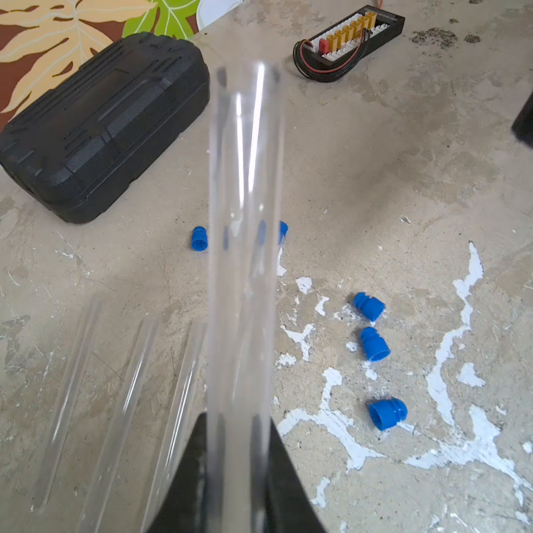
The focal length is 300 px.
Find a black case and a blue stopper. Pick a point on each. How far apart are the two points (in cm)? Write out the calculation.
Black case: pixel (85, 139), depth ≈ 29.7 cm
Blue stopper: pixel (387, 411), depth ≈ 19.4 cm
Offset across the image ≈ 32.1 cm
Depth offset = 29.7 - 19.4 = 10.3 cm
Distance = √(offset across the image² + depth offset²) = √(32.1² + 10.3²) = 33.7 cm
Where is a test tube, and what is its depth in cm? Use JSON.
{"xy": [85, 334], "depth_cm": 26.9}
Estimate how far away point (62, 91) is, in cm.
35.0
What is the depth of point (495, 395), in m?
0.20
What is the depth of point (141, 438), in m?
0.22
